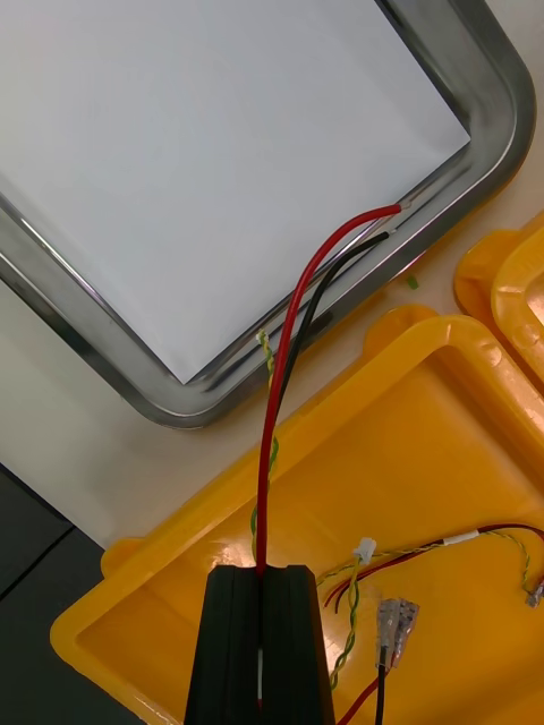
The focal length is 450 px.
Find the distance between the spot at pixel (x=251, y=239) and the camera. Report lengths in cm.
25.2 cm

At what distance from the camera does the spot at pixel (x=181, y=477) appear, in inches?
12.1 in

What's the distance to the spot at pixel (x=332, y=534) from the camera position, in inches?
12.2 in

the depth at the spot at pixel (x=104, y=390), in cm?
29.0 cm

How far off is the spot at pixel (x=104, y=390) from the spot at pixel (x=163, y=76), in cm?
18.4 cm

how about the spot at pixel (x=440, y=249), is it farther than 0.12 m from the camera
Yes

